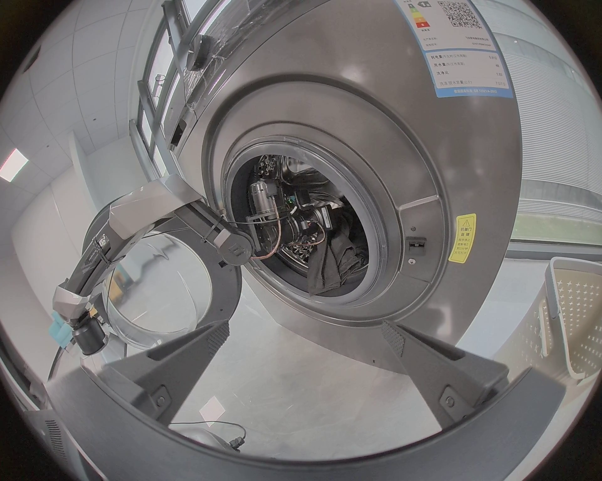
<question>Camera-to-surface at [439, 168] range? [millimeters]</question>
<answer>99 mm</answer>
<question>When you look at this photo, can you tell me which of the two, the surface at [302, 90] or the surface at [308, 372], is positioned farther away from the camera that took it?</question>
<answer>the surface at [308, 372]</answer>
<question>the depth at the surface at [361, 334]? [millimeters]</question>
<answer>312 mm</answer>
